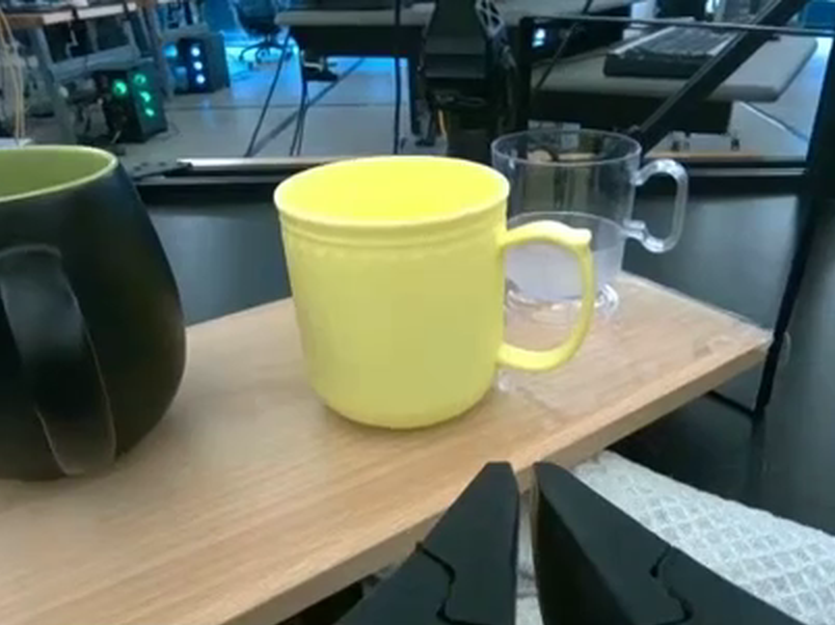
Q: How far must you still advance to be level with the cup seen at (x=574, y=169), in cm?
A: It's 22.3 cm.
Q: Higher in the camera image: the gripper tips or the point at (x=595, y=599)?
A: The gripper tips are higher in the camera image.
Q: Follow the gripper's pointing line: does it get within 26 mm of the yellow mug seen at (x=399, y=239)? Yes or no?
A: no
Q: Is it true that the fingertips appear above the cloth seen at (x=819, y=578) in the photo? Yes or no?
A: Yes.
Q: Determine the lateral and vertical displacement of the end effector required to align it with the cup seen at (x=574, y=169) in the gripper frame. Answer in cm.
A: You'd move 4.0 cm right and 4.2 cm up.
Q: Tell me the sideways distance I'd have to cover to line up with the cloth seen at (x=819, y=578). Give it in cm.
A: Something like 11.4 cm right.
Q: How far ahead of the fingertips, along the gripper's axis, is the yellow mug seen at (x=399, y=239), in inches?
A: Roughly 5.5 in.
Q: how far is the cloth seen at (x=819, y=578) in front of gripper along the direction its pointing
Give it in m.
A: I'd say 0.099 m.
